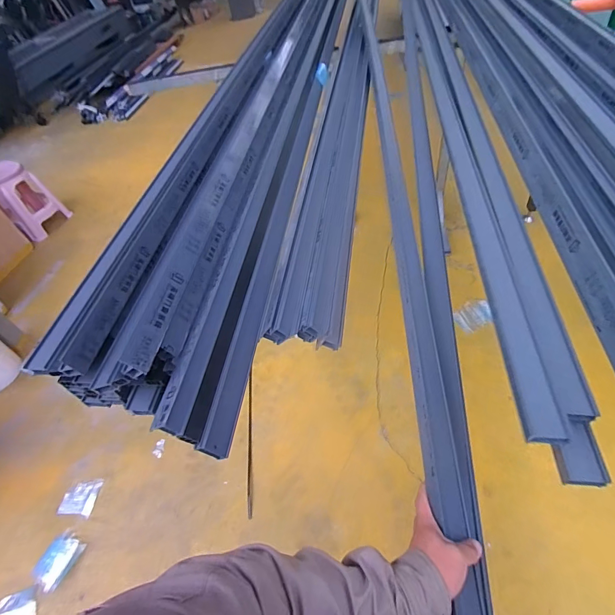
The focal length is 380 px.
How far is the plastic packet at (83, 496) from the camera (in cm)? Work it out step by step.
Edges: (57, 514), (102, 479)
Real span ≈ 23.7 cm
Span in the image = sqrt((102 - 57)^2 + (514 - 479)^2) = 57 px
Depth = focal length * real span / span in the image = 380 * 23.7 / 57 = 158.0 cm
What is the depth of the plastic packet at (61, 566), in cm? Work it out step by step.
Edges: (76, 536), (38, 585)
Real span ≈ 22.9 cm
Span in the image = sqrt((76 - 38)^2 + (585 - 536)^2) = 62 px
Depth = focal length * real span / span in the image = 380 * 22.9 / 62 = 140.4 cm
